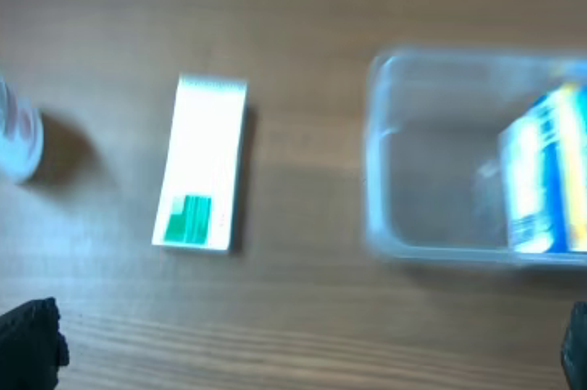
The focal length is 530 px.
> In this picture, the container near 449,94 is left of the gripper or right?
Right, that's it.
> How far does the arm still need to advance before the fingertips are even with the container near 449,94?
Roughly 286 mm.
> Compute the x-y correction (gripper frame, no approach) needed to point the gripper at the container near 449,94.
Go 96 mm right and 65 mm down.
